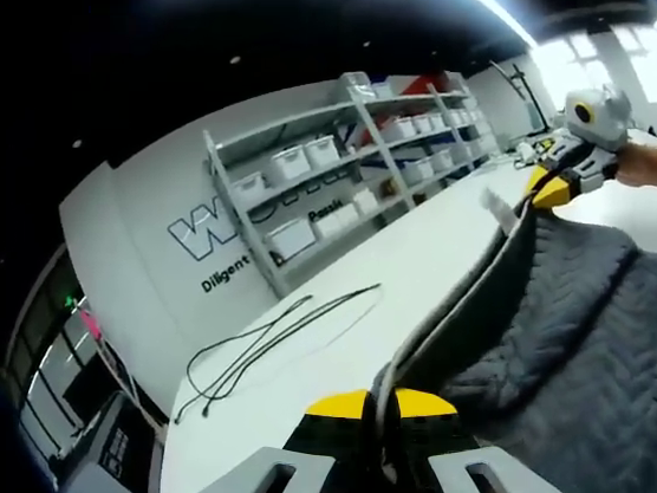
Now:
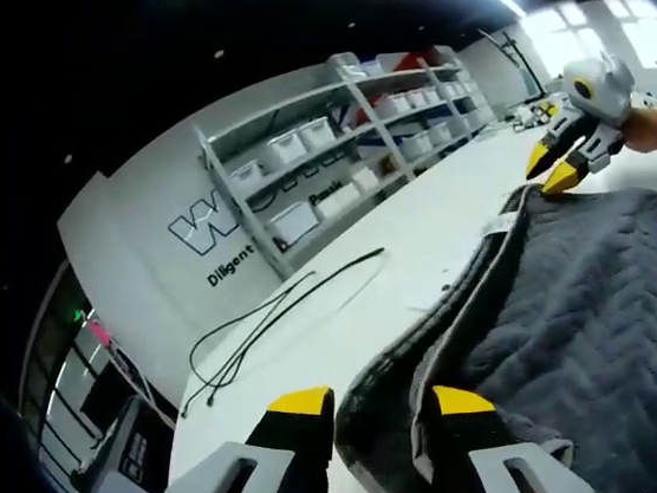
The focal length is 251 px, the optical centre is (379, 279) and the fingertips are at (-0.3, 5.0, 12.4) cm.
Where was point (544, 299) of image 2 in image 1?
[520, 336]
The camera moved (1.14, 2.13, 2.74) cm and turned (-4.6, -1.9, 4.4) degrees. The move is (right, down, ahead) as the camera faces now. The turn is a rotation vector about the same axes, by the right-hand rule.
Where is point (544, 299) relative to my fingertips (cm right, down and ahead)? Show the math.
In image 1: (520, 336)
Lens distortion: too large to triangulate
Depth ≈ 14.3 cm
Right of the camera ≈ 11.2 cm
Down from the camera ≈ 1.4 cm
From the fingertips = (right, down, depth) − fingertips = (11.2, 1.4, 14.3) − (-0.3, 5.0, 12.4) = (11.5, -3.6, 1.9) cm
Between the fingers? no
